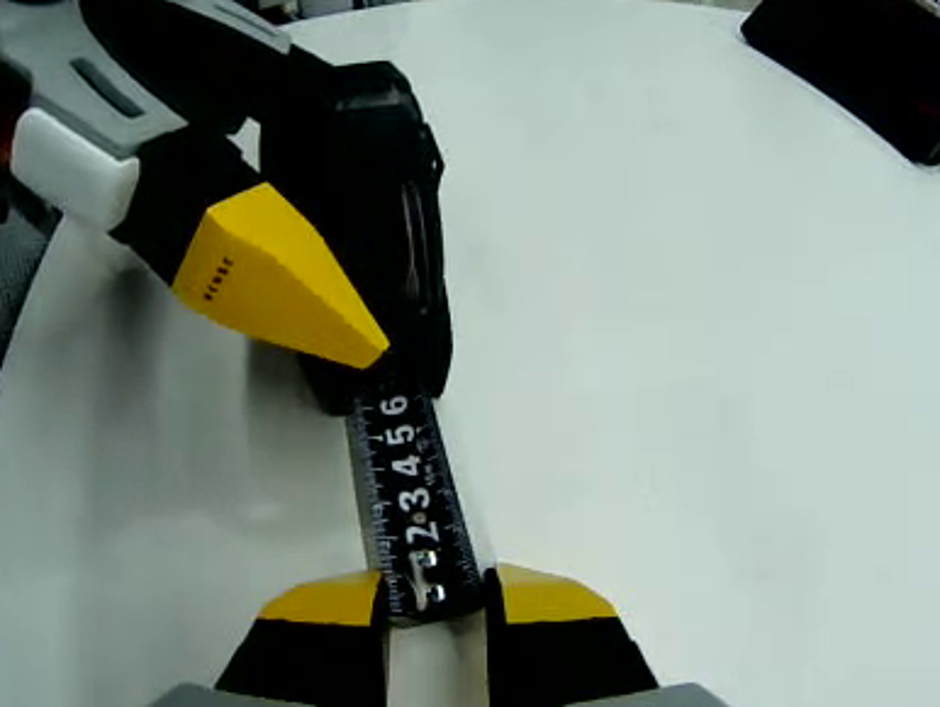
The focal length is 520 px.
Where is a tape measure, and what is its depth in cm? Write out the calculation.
Pixel: (410, 508)
Edge pixels: (362, 515), (453, 490)
Apparent size = sqrt((453 - 362)^2 + (515 - 490)^2) = 94 px
Actual size: about 2.4 cm
Distance from the camera = focal length * actual size / apparent size = 520 * 2.4 / 94 = 13.3 cm
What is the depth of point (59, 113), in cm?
8.7
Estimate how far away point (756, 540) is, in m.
0.119
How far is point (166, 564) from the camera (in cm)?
12.8
